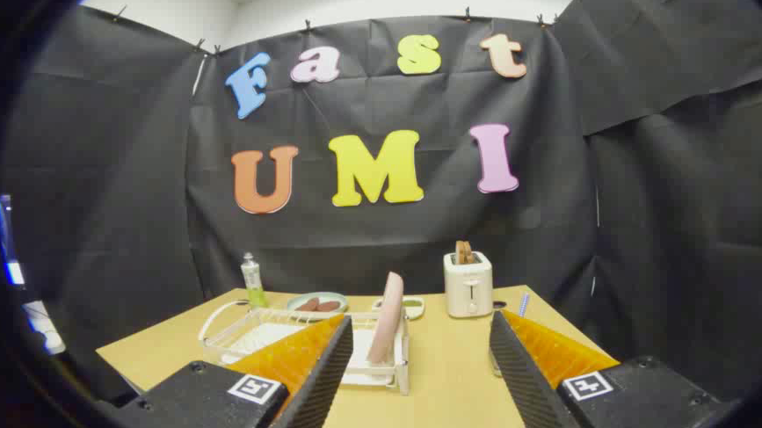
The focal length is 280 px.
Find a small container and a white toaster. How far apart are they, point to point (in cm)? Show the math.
Small container: at (521, 306), depth ≈ 68.1 cm
White toaster: at (468, 284), depth ≈ 68.2 cm
Gap in the image plane ≈ 17.1 cm
Depth gap = 68.2 − 68.1 = 0.1 cm
Total distance = √(gap in the image plane² + depth gap²) = √(17.1² + 0.1²) = 17.1 cm
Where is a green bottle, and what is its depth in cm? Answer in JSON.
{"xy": [254, 283], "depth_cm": 73.3}
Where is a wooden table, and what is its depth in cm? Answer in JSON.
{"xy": [431, 410], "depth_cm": 31.2}
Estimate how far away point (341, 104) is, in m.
1.019
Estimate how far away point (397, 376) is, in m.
0.366
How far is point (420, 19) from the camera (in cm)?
103.4
